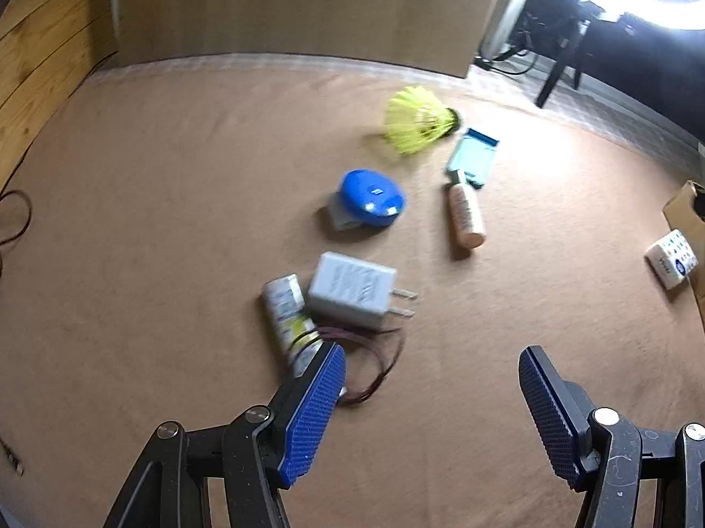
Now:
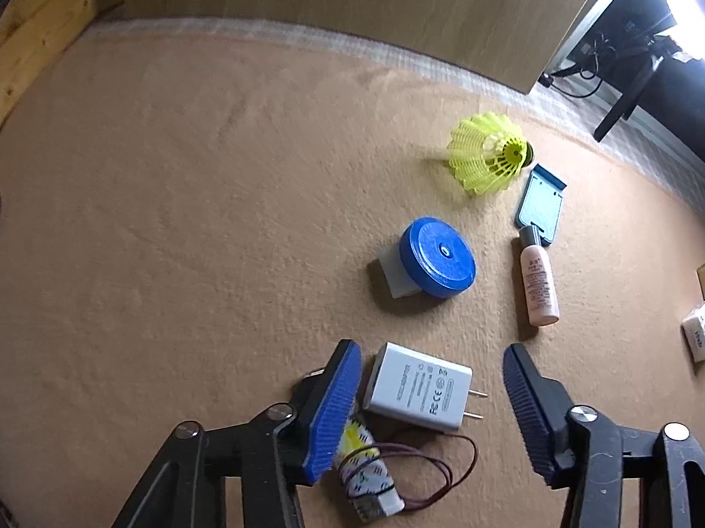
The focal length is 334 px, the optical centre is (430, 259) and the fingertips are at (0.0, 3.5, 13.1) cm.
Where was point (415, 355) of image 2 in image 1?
[345, 260]
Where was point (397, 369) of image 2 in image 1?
[330, 269]
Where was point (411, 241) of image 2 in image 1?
[346, 184]
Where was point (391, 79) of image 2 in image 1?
[341, 82]
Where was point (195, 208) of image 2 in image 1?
[190, 189]
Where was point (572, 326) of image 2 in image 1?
[509, 250]
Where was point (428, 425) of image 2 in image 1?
[357, 314]
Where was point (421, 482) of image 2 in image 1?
[360, 375]
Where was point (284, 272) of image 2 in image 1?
[255, 221]
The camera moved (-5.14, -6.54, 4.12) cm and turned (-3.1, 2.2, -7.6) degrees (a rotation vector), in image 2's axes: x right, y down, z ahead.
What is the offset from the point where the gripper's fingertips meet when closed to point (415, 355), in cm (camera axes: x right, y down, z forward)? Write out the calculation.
Same point in image 1: (345, 260)
Lens distortion: small
Corrected for the turn = (345, 260) rotated by (3.1, -2.2, 7.6) degrees = (333, 230)
Shift in y = 230 − 355 = -125 px
Pixels from centre = 230 − 259 = -29 px
Depth = (focal length × move down − pixels from centre × move ahead) / shift = (334 × (-6.54) − (-29) × 4.12) / (-125) = (-2184.36 − (-119.48)) / (-125) = -2064.88 / (-125) = 16.5 cm
Right of the camera ≈ -0.8 cm
Down from the camera ≈ 4.9 cm
Offset = (right, down, depth) − fingertips = (-0.8, 4.9, 16.5) − (0.0, 3.5, 13.1) = (-0.8, 1.4, 3.4) cm
Would closing now pinch that exact spot? no
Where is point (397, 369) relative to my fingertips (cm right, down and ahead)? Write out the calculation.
Same point in image 1: (330, 269)
Lens distortion: small
Corrected for the turn = (330, 269) rotated by (3.1, -2.2, 7.6) degrees = (317, 237)
Shift in y = 237 − 369 = -132 px
Pixels from centre = 237 − 259 = -22 px
Depth = (focal length × move down − pixels from centre × move ahead) / shift = (334 × (-6.54) − (-22) × 4.12) / (-132) = (-2184.36 − (-90.64)) / (-132) = -2093.72 / (-132) = 15.9 cm
Right of the camera ≈ -1.6 cm
Down from the camera ≈ 5.4 cm
Offset = (right, down, depth) − fingertips = (-1.6, 5.4, 15.9) − (0.0, 3.5, 13.1) = (-1.6, 1.9, 2.8) cm
Would closing now pinch that exact spot? no
